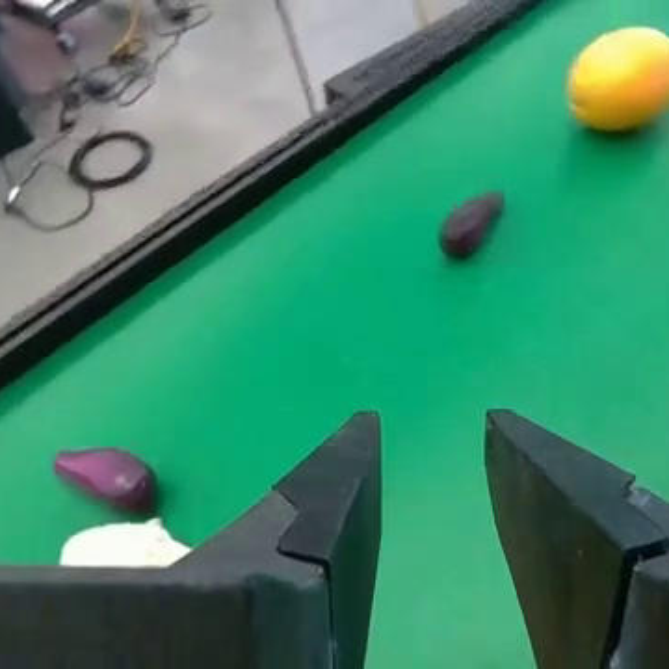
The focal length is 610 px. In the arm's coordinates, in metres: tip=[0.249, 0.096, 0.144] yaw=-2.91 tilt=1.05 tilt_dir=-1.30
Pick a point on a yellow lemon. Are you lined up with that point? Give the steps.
Yellow lemon: pixel (625, 77)
Spot straight below the gripper: (428, 650)
Gap right in the picture ≈ 0.138 m
Gap up in the picture ≈ 0.306 m
Picture right, in the arm's axes = (cos(yaw), sin(yaw)) = (cos(-2.91), sin(-2.91)) = (-0.973, -0.230)
Picture up, in the arm's axes = (-sin(yaw), cos(yaw)) = (0.230, -0.973)
Move = gap right * picture right + gap up * picture up = 0.138 * (-0.973, -0.230) + 0.306 * (0.230, -0.973) = (-0.064, -0.329) m
New position = tip + move = (0.249, 0.096) + (-0.064, -0.329) = (0.185, -0.233) m
Distance to move = sqrt((-0.064)^2 + (-0.329)^2) = 0.335 m
Lined up (within 0.02 m)? 0.335 >= 0.02, so no
